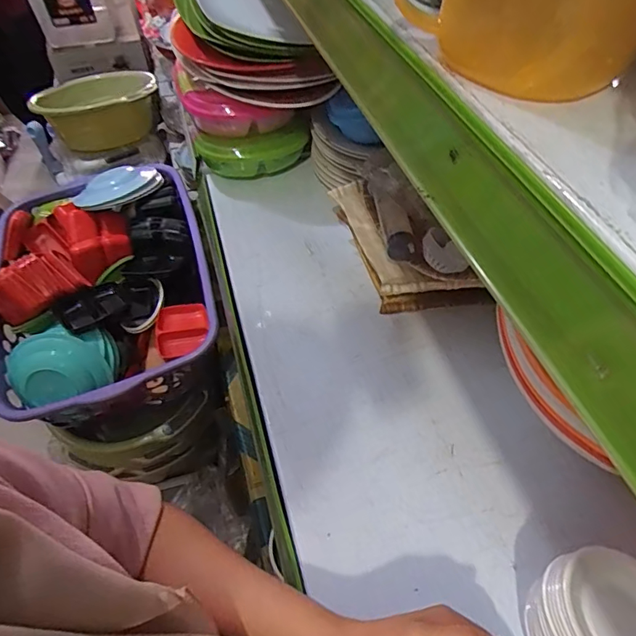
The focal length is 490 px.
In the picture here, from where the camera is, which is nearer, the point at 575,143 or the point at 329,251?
the point at 575,143

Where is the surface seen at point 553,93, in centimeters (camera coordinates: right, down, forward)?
(9.9, -9.4, 20.5)

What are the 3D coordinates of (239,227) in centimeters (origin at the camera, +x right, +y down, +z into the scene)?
(-11.2, -12.9, 69.5)

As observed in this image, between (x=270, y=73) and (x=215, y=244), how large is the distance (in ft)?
0.81

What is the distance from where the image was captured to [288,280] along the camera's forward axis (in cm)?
61.1

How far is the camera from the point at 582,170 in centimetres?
16.8

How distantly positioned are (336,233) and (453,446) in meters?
0.33

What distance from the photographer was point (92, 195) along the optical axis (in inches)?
32.17

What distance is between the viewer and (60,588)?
0.767 feet

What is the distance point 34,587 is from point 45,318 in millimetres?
558

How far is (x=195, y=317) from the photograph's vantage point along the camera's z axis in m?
0.74

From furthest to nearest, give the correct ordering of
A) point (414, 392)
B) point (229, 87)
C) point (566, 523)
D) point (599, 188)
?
1. point (229, 87)
2. point (414, 392)
3. point (566, 523)
4. point (599, 188)

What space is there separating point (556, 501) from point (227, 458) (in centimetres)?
51.9

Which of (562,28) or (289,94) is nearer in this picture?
(562,28)

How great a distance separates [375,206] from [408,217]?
0.06 metres

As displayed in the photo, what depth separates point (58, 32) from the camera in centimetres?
113.1

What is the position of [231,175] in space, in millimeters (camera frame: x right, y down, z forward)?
(-130, -214, 733)

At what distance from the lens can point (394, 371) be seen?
1.753 ft

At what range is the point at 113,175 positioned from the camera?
0.81 meters

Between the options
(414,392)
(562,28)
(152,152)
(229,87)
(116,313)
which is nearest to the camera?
(562,28)

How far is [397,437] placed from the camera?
48.7 centimetres

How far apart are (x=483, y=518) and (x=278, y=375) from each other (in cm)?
24.1

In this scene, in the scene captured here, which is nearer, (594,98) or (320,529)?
(594,98)
